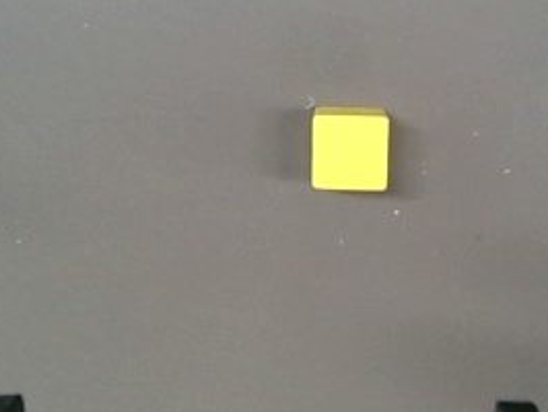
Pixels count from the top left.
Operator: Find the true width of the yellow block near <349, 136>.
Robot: 4.8 centimetres
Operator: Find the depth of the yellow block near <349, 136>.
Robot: 52.1 centimetres
